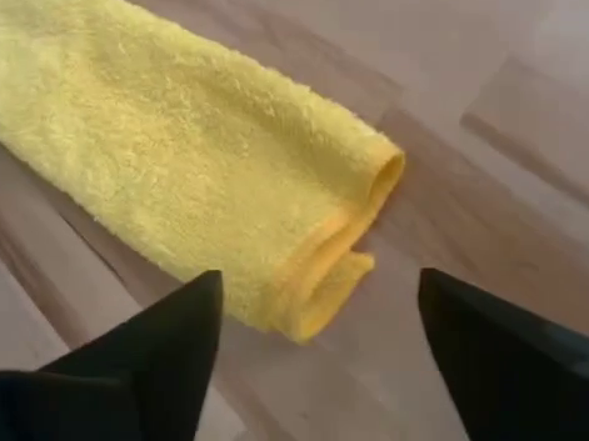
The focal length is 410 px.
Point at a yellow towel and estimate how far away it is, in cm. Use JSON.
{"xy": [226, 170], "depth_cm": 14.5}
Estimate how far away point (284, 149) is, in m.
0.14
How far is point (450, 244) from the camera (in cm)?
12.5
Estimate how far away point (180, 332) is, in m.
0.07
